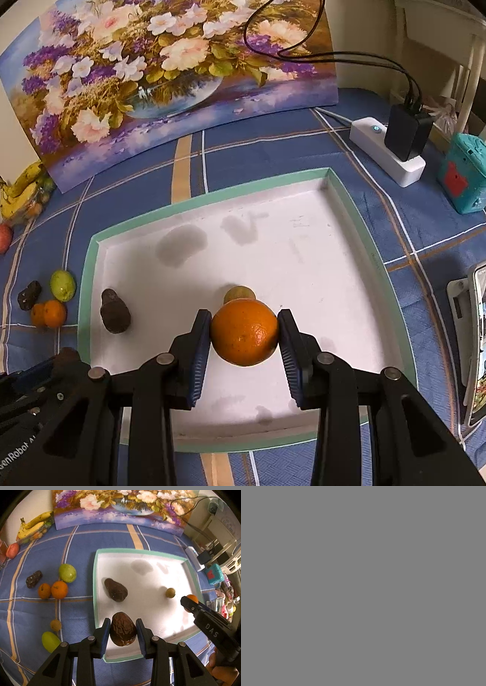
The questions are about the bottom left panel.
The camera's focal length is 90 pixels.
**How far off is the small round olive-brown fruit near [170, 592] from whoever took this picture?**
approximately 19.1 cm

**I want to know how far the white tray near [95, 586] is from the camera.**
approximately 16.4 cm

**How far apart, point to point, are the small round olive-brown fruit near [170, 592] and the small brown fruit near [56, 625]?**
approximately 25.1 cm

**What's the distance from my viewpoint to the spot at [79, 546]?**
approximately 21.4 cm

